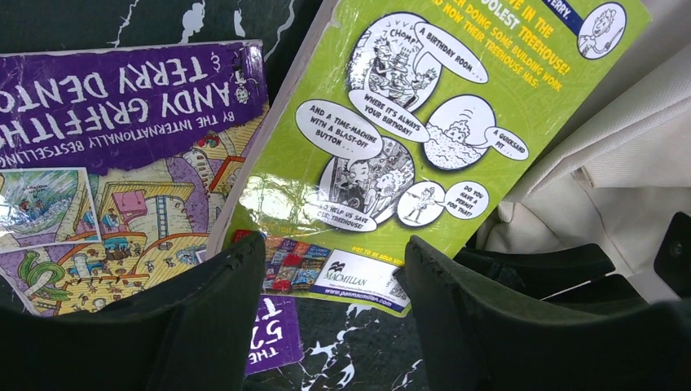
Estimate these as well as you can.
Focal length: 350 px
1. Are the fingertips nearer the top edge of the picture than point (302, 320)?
Yes.
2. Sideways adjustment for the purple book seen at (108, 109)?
Left: 9 cm.
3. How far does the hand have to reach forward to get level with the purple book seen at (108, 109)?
4 cm.
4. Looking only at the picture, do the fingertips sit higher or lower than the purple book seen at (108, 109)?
Lower.
